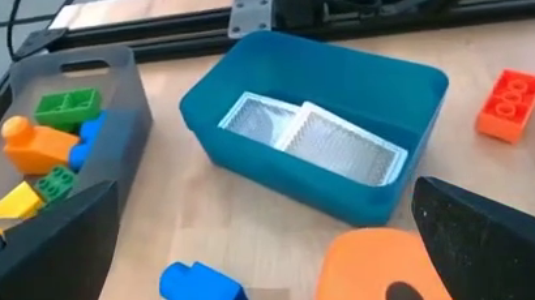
**Question:** Across and up/down, how far is the die near x=386, y=291 from where the TCP is pointing (cm)? Roughly is fine.
**Answer:** 7 centimeters right, 9 centimeters down

**Question:** Across and up/down, how far is the blue block near x=201, y=296 from where the TCP is pointing (cm)? Roughly is fine.
**Answer:** 3 centimeters left, 15 centimeters down

**Question:** Is the gripper going to be short of the blue block near x=201, y=296 even after moving 27 centimeters in the direction it points? Reply YES or NO.
**Answer:** NO

